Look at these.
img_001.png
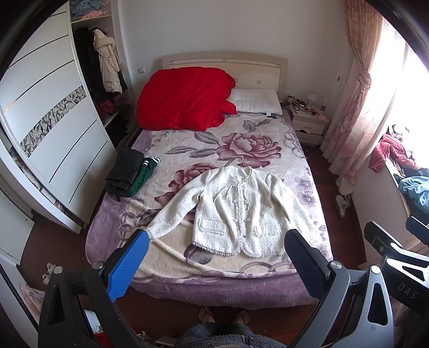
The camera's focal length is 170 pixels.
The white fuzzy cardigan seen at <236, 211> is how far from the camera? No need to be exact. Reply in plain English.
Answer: Estimated at 784 mm.
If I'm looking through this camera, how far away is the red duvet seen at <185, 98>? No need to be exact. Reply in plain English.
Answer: The red duvet seen at <185, 98> sits about 1175 mm away.
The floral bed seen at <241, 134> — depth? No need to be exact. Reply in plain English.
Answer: Close to 1210 mm.
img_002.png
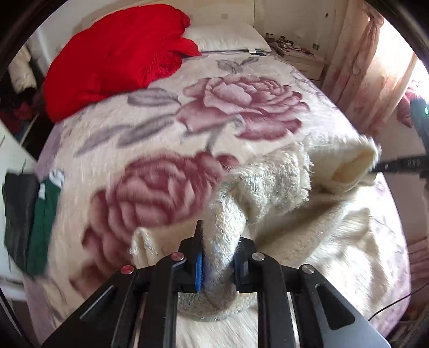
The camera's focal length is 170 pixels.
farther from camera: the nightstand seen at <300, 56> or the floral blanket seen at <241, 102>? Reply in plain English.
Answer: The nightstand, I'd say.
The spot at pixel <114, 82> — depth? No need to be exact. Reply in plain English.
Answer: About 454 mm.
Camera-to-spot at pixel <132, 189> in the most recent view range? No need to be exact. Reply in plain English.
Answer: The camera is 321 mm from the spot at pixel <132, 189> in the most recent view.
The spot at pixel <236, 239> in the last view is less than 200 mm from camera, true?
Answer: Yes.
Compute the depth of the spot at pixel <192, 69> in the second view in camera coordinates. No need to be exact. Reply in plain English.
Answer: That's 573 mm.
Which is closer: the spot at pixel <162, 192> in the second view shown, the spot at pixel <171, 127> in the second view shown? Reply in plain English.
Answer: The spot at pixel <162, 192> in the second view shown is nearer the lens.
